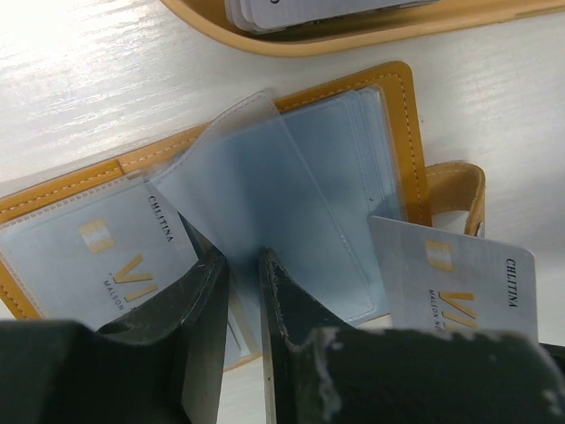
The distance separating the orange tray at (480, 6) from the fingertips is 0.115 metres.
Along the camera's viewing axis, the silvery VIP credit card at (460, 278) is 0.124 metres out.
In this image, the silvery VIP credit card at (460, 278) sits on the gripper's right.
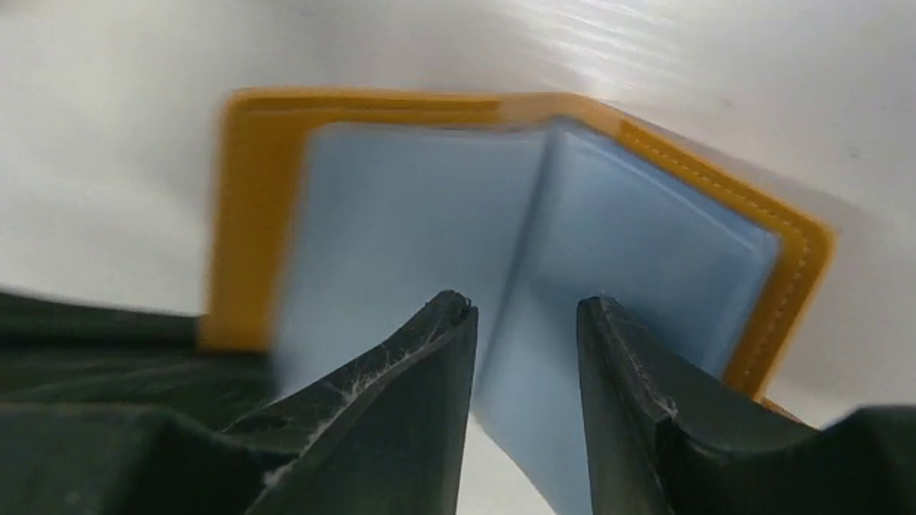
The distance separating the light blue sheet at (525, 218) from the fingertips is 0.024 metres.
